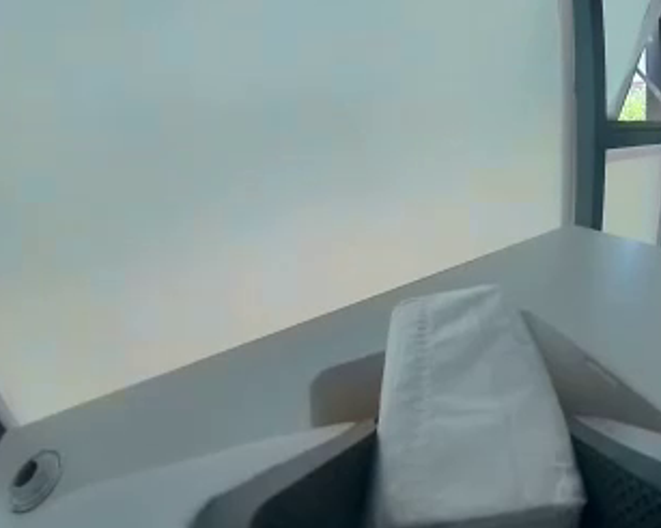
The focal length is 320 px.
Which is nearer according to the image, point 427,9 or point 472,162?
point 427,9

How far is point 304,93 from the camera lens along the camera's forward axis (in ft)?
2.06

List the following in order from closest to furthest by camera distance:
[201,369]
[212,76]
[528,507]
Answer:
[528,507]
[201,369]
[212,76]

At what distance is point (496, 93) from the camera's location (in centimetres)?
71.4

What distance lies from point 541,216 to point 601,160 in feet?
0.90

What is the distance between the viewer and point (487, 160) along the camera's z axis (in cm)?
76.4

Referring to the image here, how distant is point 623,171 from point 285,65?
1.30 meters

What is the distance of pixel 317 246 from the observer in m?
0.72

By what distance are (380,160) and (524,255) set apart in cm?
42.9

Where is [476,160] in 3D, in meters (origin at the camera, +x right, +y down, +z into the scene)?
(0.359, -0.275, 0.757)

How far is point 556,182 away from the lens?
841mm

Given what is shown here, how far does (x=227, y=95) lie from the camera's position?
1.954 feet

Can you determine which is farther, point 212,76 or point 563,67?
point 563,67

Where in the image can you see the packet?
(472, 412)

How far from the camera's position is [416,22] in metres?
0.63

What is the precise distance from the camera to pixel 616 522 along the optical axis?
4.1cm

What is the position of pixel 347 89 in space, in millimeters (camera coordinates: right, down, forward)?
(16, -356, 645)

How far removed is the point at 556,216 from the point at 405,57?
0.70 metres
